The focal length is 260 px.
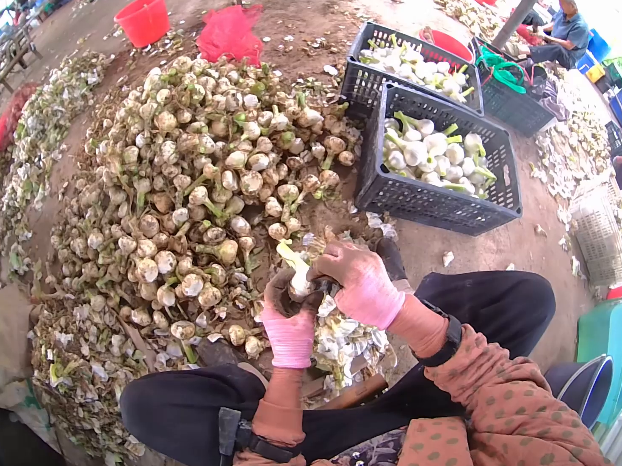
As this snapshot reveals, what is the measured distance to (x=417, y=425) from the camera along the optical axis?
0.23m

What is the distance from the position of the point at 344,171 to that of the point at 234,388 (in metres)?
0.65

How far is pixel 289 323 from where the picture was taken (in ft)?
1.07

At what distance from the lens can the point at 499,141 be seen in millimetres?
638

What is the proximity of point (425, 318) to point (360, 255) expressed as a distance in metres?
0.12

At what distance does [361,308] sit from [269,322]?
0.12 metres

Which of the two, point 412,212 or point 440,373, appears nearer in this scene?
point 440,373

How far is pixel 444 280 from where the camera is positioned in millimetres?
515

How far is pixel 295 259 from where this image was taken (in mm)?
395

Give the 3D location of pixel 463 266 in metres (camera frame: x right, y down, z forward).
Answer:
(0.479, 0.110, 0.716)

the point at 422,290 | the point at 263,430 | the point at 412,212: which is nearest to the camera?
the point at 263,430

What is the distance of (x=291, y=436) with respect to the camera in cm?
25.5

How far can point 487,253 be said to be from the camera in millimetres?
743

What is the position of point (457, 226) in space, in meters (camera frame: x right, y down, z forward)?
(0.450, -0.019, 0.711)

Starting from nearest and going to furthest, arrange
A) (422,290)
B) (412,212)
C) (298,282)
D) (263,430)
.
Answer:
(263,430)
(298,282)
(422,290)
(412,212)

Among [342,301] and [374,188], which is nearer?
[342,301]

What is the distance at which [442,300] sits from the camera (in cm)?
47.6

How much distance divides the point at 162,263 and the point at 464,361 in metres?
0.65

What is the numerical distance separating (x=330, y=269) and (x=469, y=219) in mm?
561

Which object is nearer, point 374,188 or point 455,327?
point 455,327

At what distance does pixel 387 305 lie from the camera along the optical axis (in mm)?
290

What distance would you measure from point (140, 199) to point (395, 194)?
26.69 inches

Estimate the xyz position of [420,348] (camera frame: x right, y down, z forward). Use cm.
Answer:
(13.5, 14.6, 28.1)
